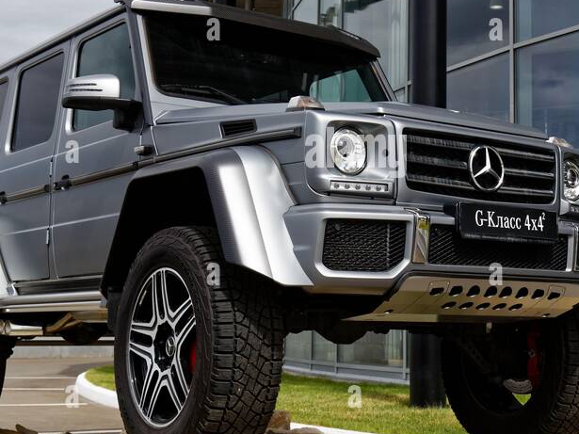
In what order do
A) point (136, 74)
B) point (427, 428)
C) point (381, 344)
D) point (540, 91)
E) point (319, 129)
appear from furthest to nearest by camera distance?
point (381, 344), point (540, 91), point (427, 428), point (136, 74), point (319, 129)

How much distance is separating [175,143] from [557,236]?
173 cm

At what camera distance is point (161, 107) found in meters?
4.82

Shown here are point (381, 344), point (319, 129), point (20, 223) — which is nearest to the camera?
point (319, 129)

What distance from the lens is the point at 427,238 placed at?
3.88 meters

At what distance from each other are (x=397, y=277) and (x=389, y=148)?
527 mm

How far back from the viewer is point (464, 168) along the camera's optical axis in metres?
4.16

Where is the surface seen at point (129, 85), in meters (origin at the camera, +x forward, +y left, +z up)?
(5.08, 0.79, 0.66)

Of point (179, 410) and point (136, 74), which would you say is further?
point (136, 74)

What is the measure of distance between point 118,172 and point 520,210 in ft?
6.44

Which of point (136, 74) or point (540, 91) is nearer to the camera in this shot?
point (136, 74)

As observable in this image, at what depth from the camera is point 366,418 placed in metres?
8.97

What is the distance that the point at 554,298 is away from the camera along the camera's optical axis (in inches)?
168

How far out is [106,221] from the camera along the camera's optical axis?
4984 millimetres

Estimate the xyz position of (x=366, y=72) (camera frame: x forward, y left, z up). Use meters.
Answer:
(5.75, -0.44, 0.83)

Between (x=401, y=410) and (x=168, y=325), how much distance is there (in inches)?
224

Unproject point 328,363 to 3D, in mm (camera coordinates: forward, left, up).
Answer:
(17282, -662, -2499)

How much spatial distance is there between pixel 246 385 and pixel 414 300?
0.72 m

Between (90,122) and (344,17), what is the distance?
13.0 meters

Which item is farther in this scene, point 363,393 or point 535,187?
point 363,393

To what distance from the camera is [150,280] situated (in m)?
4.42

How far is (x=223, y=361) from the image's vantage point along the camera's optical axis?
387 cm

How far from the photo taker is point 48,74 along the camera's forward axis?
19.8 ft
